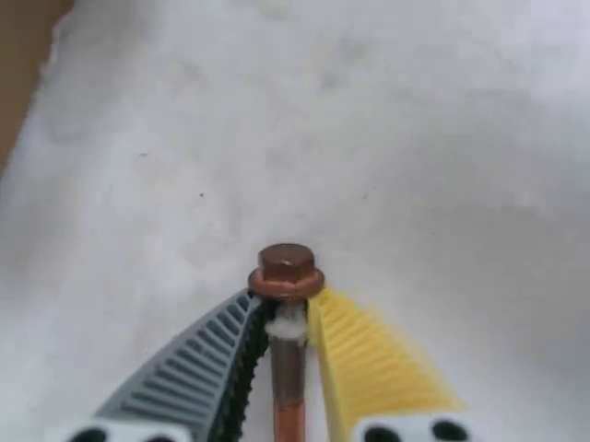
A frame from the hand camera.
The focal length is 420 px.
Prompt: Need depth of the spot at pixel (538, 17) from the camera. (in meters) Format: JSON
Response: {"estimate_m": 0.117}

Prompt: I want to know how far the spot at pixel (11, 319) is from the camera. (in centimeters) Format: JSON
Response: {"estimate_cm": 16.1}

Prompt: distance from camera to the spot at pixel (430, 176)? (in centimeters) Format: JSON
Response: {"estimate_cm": 12.9}

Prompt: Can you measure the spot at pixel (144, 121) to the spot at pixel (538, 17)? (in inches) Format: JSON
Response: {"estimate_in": 4.8}

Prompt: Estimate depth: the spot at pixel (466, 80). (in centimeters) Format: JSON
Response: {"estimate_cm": 12.3}

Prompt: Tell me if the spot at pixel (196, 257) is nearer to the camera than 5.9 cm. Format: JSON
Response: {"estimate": false}

